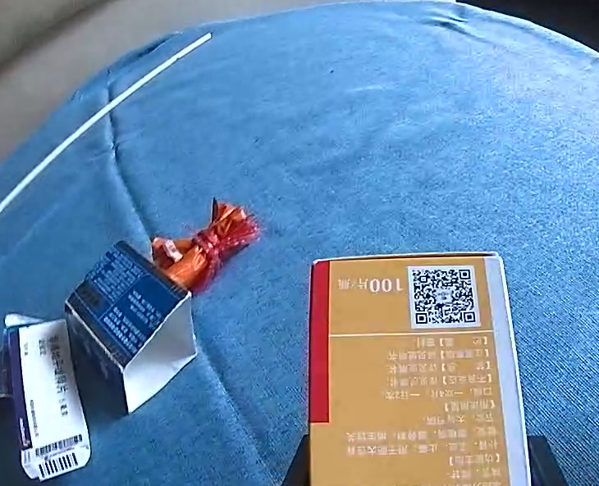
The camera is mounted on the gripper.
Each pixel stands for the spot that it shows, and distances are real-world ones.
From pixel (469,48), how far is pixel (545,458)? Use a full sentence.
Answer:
The estimated distance from pixel (545,458) to pixel (469,48) is 463 mm.
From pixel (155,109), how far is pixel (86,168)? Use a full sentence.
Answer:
The estimated distance from pixel (86,168) to pixel (155,109) is 106 mm.
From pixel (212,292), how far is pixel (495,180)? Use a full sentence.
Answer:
The estimated distance from pixel (495,180) to pixel (212,292) is 198 mm.
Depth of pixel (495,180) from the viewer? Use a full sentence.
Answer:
The camera sees pixel (495,180) at a depth of 314 mm.
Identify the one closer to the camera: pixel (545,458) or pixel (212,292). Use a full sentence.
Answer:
Between pixel (545,458) and pixel (212,292), the one that comes first in depth is pixel (545,458).
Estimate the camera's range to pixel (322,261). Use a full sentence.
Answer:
The estimated depth of pixel (322,261) from the camera is 118 mm.
